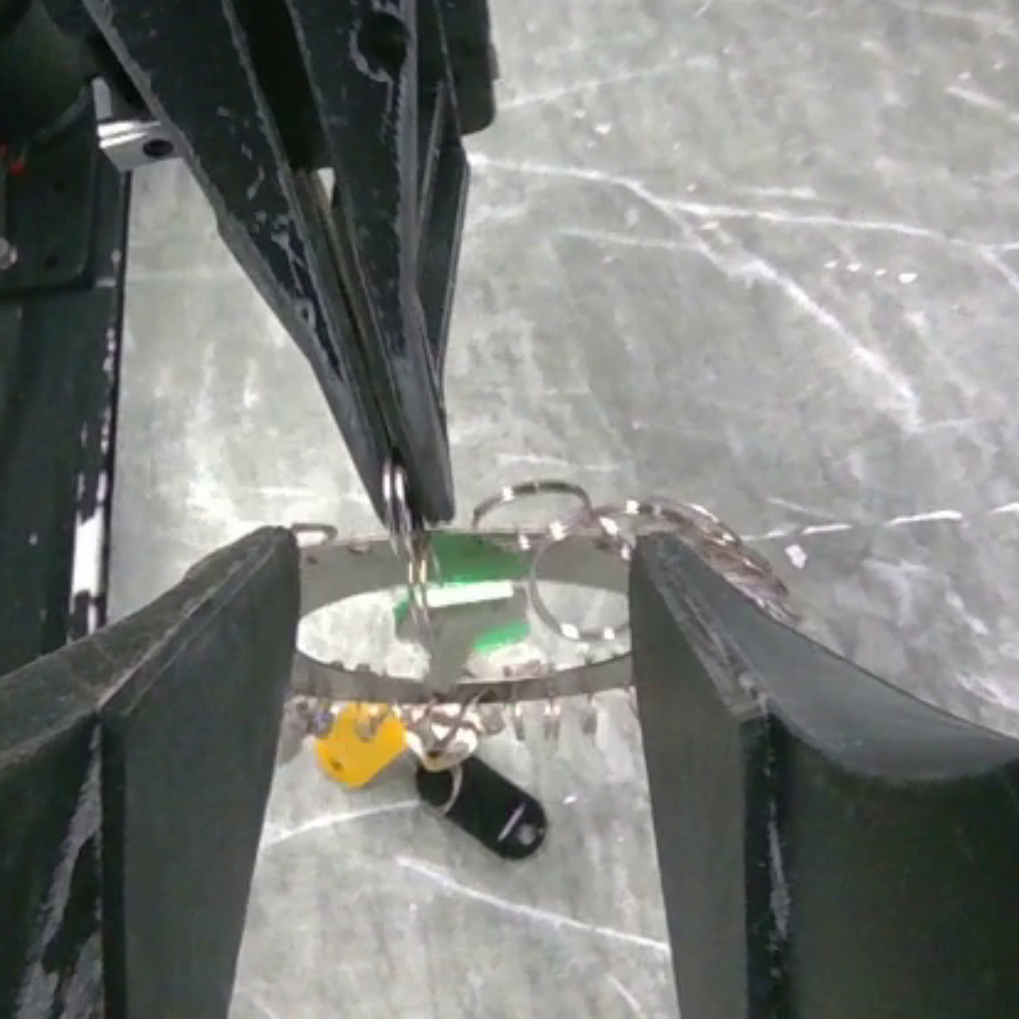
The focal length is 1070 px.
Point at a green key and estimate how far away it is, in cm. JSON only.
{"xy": [487, 603], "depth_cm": 19.4}
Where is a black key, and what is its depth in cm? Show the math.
Position in the image: (487, 808)
Edges: (435, 770), (541, 843)
Size in the image = √((541 - 435)² + (843 - 770)²) = 129 px
Real size ≈ 4.2 cm
Depth = focal length × real size / size in the image = 1070 × 4.2 / 129 = 34.8 cm
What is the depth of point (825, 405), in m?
0.41
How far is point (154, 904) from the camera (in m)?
0.09
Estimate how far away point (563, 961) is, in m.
0.34
